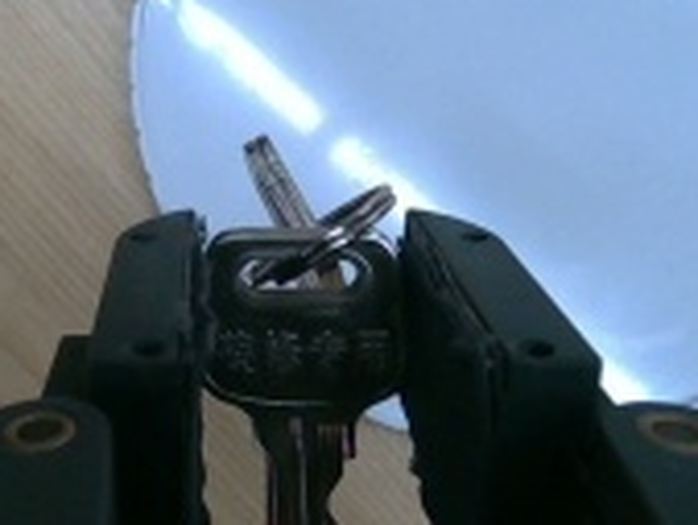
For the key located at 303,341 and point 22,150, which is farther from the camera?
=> My answer is point 22,150.
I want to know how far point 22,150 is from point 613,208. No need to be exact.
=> My estimate is 13 cm.
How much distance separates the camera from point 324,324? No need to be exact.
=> I'd say 9 cm.
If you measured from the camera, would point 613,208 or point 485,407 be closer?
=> The closer one is point 485,407.
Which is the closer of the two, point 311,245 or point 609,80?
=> It's point 311,245.
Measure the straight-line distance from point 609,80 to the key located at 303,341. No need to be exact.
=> Roughly 14 cm in a straight line.
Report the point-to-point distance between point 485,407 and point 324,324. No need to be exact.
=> About 2 cm, straight-line.
